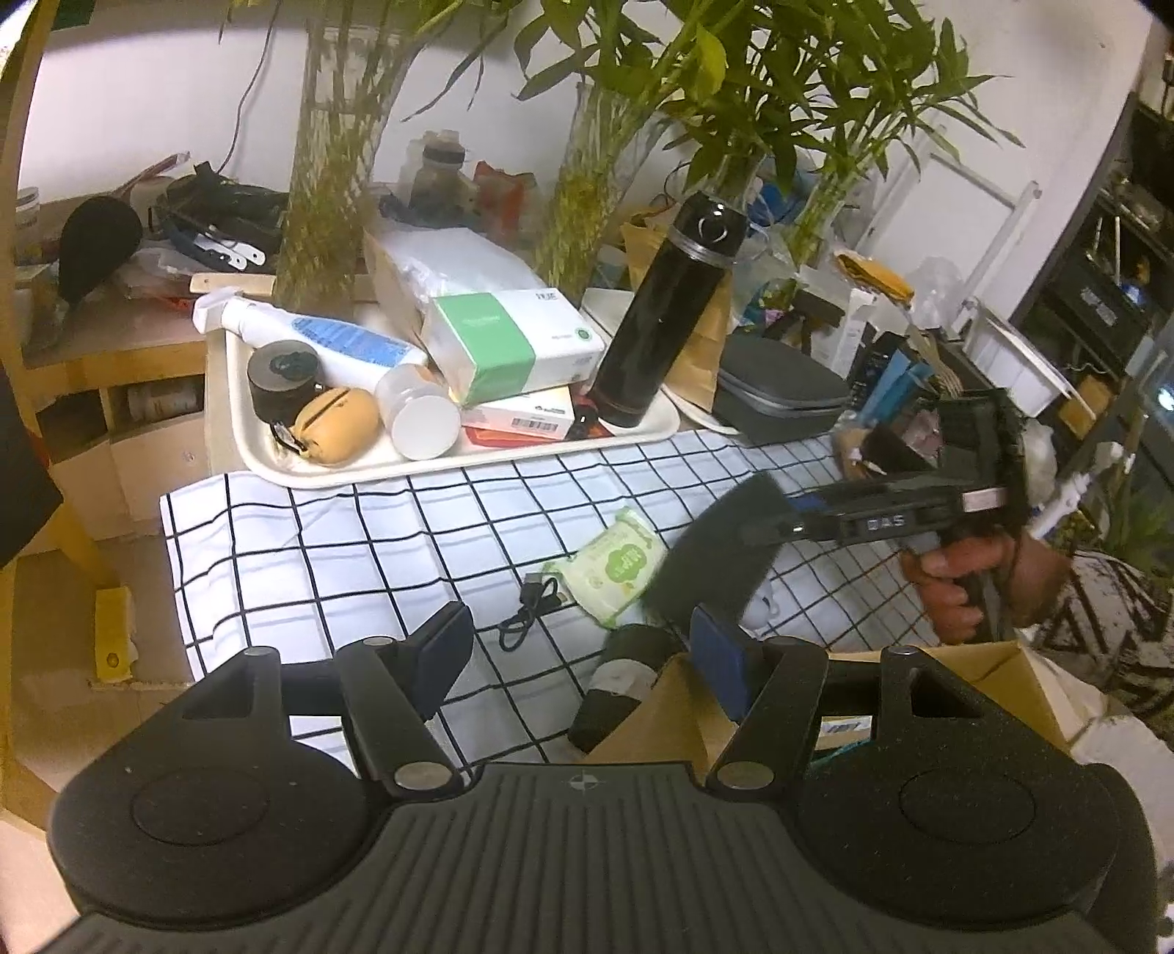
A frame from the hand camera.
For the tall black flask at pixel <706, 233>, the width is 2.4 inches.
